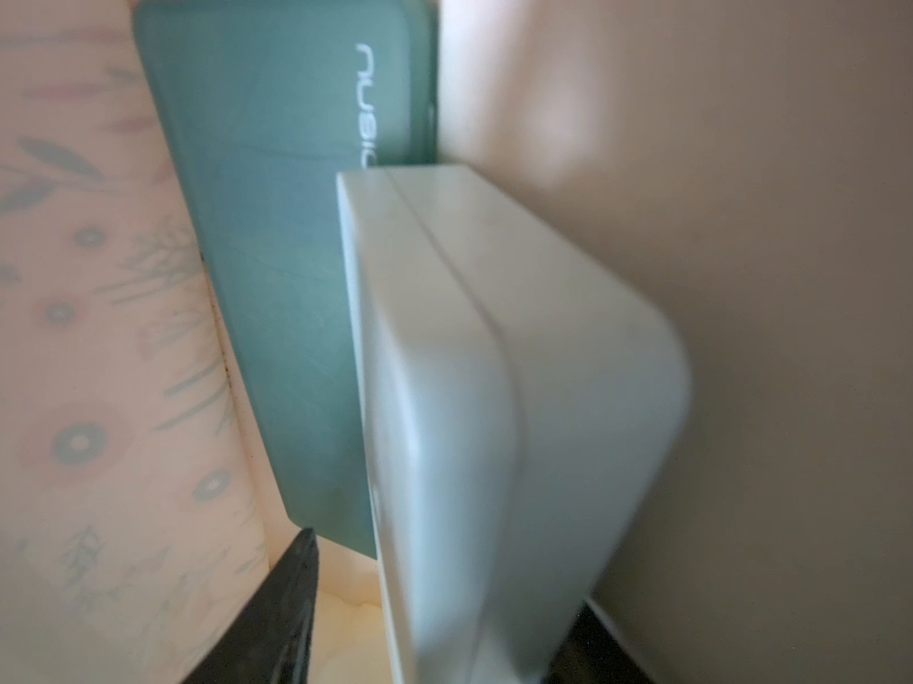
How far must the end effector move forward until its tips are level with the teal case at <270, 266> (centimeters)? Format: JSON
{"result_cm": 3.5}
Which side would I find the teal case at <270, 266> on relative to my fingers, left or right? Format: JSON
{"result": "left"}
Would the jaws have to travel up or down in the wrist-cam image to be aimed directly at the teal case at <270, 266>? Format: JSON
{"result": "up"}
